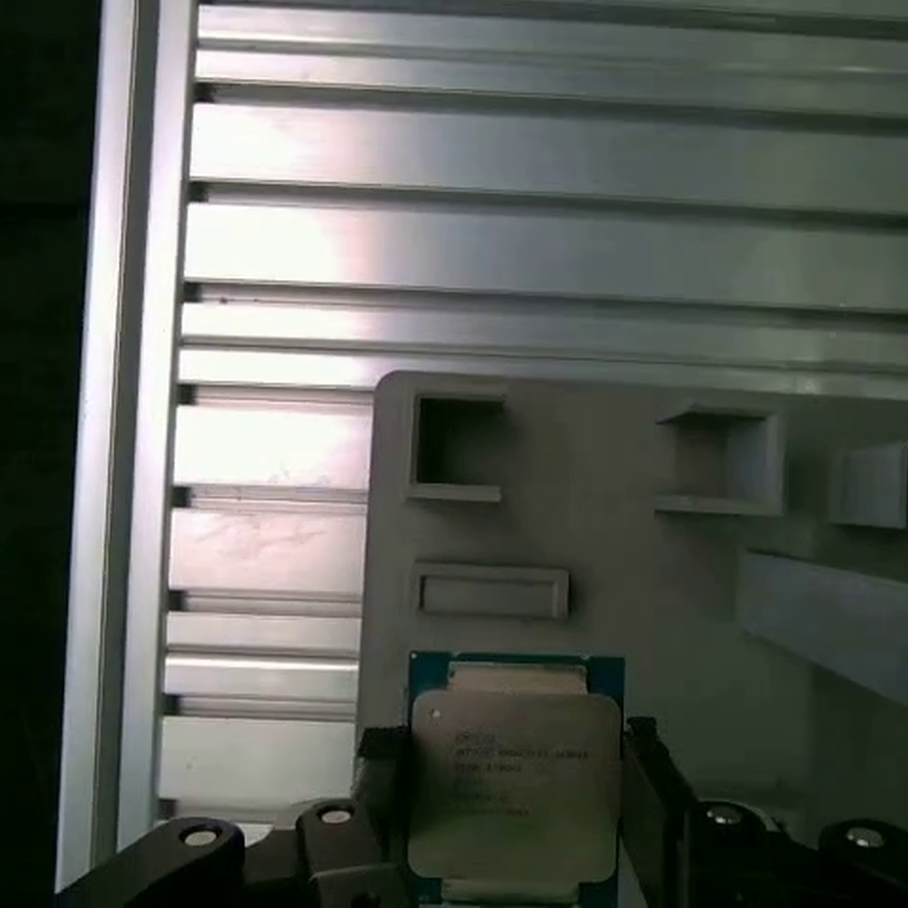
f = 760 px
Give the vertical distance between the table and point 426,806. 5.5 inches
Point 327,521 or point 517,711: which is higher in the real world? point 517,711
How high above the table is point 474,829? 5.5 inches
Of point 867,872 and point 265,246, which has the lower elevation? point 265,246
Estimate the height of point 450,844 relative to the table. 5.5 inches
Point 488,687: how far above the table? 5.4 inches
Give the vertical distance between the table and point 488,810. 5.5 inches
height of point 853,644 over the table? 3.4 inches
